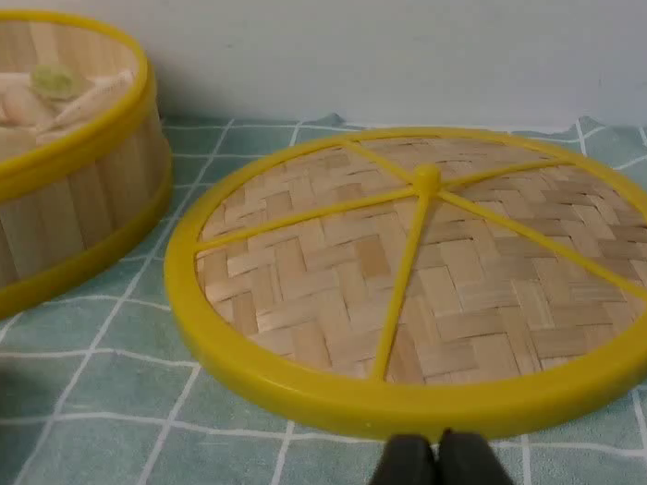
camera to pixel (124, 168) distance pls
In m, please. Roughly is fine. Reply in plain English.
0.45 meters from the camera.
Estimate the camera's range to pixel (587, 430). In m, please. Roughly is fine. Reply in plain English.
0.33 meters, roughly.
Tell me how far into the scene pixel (274, 374) sits, measured from the camera. In m, please. Roughly is fine. Reply in plain English.
Pixel (274, 374) sits about 0.34 meters away.
Tell me the distance from the viewpoint to pixel (644, 241). In m, please. Roughly is fine. Reply in plain English.
0.40 meters, roughly.
So how far away from us is pixel (209, 85) in this picture (m)? Roughly is fine. Reply in plain English.
The depth is 0.59 meters.
Does the gap between the lens and pixel (144, 481) exceed 0.15 meters? Return a boolean.
true
How far is pixel (335, 381) from me, looking through this camera (m)? Roughly is fine. Reply in plain English.
The camera is 0.33 meters from pixel (335, 381).
Based on this photo, what's the distance between pixel (335, 381) and pixel (209, 85) (m)? Roughly is fine. Reply in plain English.
approx 0.32 meters
